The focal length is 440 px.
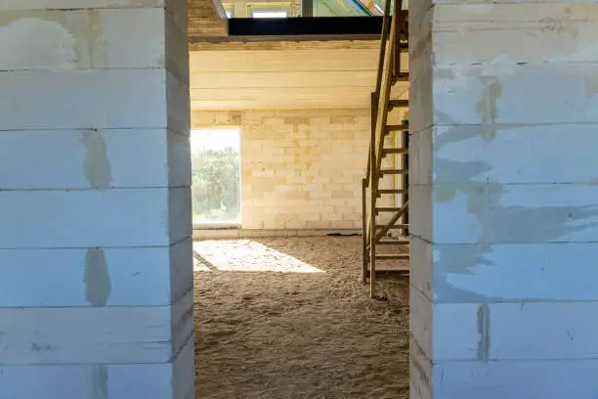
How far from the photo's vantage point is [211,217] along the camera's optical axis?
10.6m

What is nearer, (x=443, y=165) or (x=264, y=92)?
(x=443, y=165)

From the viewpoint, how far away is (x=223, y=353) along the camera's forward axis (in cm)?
343

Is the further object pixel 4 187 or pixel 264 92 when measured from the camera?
pixel 264 92

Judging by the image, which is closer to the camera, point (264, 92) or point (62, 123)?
point (62, 123)

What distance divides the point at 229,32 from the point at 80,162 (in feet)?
10.0

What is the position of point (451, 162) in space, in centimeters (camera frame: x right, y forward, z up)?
(61, 173, 15)

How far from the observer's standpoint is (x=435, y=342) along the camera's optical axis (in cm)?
176

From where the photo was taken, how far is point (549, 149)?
174 cm

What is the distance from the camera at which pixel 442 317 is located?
176 centimetres

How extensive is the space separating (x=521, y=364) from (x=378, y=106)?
3.84m

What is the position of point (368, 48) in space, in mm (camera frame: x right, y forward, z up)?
(802, 5000, 1732)

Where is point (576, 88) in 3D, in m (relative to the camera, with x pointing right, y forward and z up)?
(1.10, 1.74, 0.44)

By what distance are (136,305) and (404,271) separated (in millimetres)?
4652

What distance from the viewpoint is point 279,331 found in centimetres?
393

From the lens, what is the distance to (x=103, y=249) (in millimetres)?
1754

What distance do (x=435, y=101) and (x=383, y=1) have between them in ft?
11.6

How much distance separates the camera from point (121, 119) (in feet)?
5.67

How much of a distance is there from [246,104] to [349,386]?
289 inches

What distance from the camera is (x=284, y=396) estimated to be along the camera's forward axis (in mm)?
2764

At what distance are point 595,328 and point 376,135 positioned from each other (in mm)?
3882
